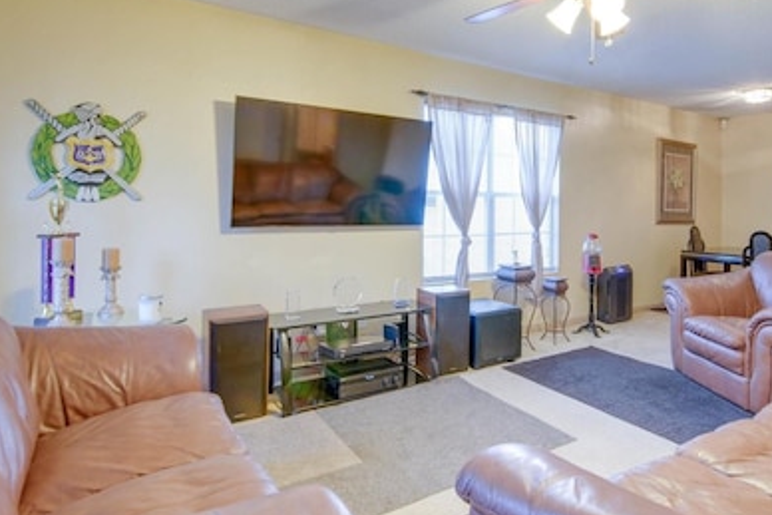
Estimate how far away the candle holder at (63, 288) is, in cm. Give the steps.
Endpoints: (68, 260), (66, 325)
Real size ≈ 34.2 cm
Size in the image = sqrt((68 - 66)^2 + (325 - 260)^2) = 65 px
Focal length ≈ 510 px
Distance from the camera = focal length * real size / size in the image = 510 * 34.2 / 65 = 268.3 cm
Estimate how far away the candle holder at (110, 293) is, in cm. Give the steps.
Endpoints: (109, 270), (109, 324)
Real size ≈ 29.6 cm
Size in the image = 324 - 270 = 54 px
Distance from the camera = focal length * real size / size in the image = 510 * 29.6 / 54 = 279.6 cm
